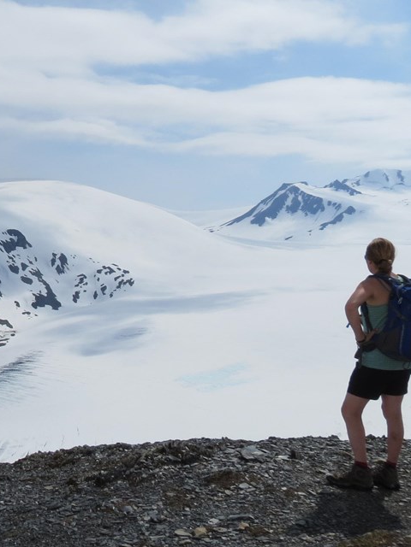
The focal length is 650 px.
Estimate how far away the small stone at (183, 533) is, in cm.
657.6
